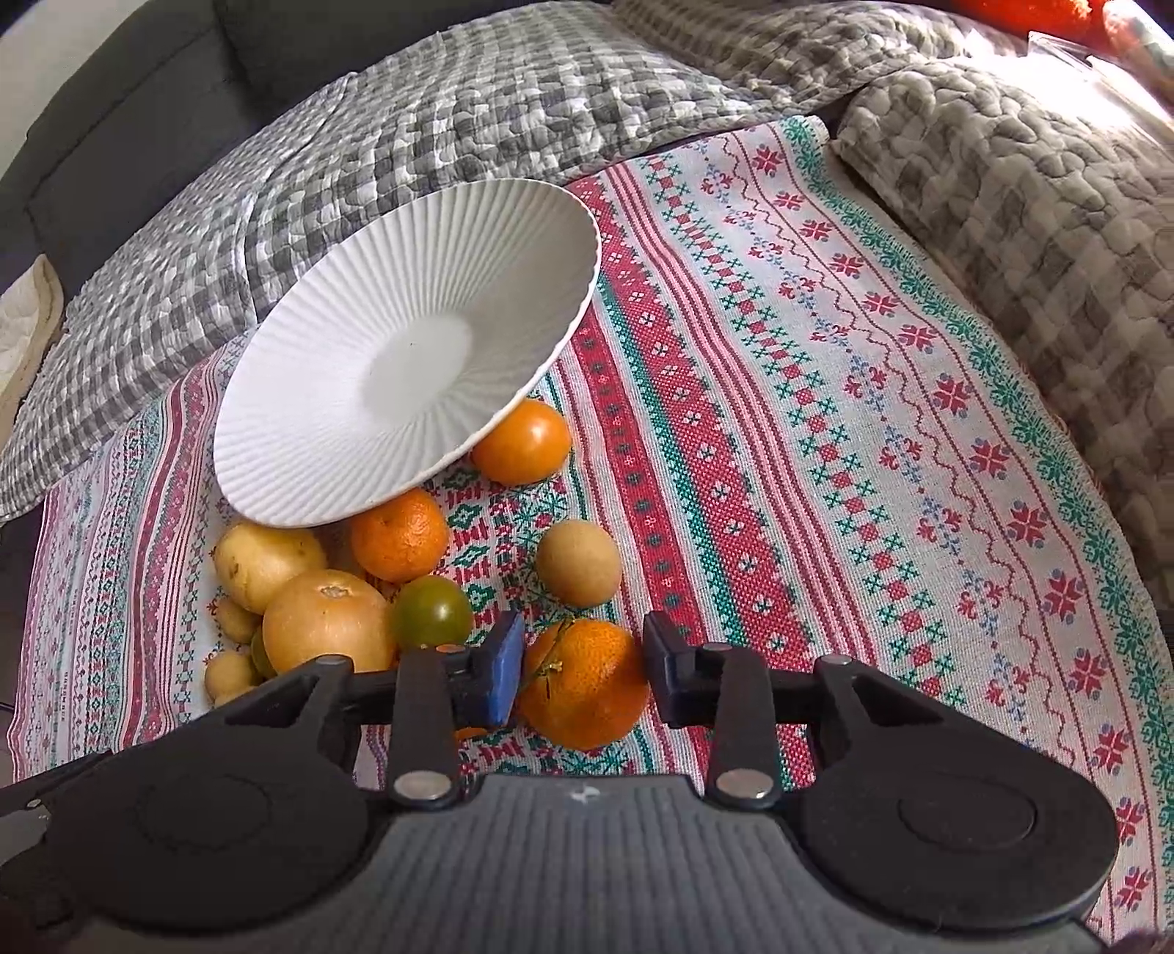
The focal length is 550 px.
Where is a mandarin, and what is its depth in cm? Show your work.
Pixel: (527, 445)
Opposite edges: (493, 480), (560, 415)
Size in the image = √((560 - 493)² + (480 - 415)²) = 93 px
Real size ≈ 3.5 cm
Distance from the camera = focal length · real size / size in the image = 550 · 3.5 / 93 = 20.7 cm
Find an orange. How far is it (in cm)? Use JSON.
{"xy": [585, 687], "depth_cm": 12.5}
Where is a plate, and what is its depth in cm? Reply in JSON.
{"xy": [397, 352], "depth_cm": 26.5}
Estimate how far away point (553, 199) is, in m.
0.231
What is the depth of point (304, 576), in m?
0.179
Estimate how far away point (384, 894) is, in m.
0.039
